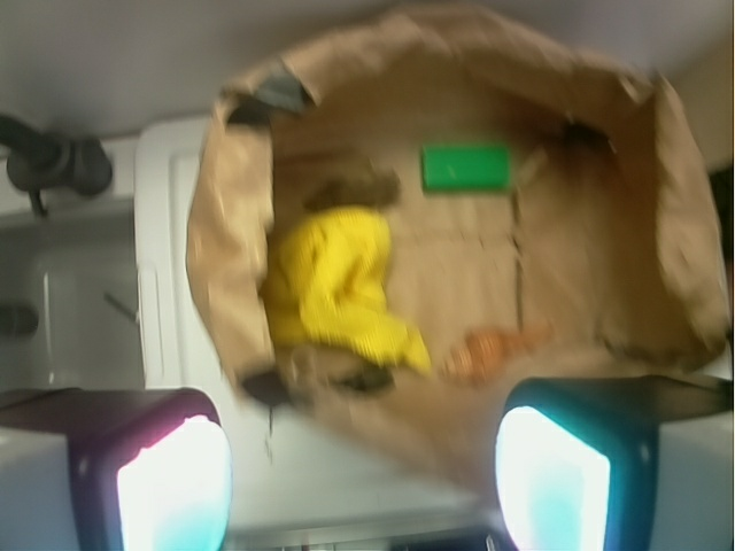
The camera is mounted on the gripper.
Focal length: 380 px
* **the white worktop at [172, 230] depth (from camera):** 26.8 cm
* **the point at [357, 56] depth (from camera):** 17.3 cm
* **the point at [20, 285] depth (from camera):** 30.7 cm
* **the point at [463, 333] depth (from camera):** 26.7 cm
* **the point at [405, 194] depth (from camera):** 27.7 cm
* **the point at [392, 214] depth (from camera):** 27.5 cm
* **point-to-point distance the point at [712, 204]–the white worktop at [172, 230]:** 32.2 cm
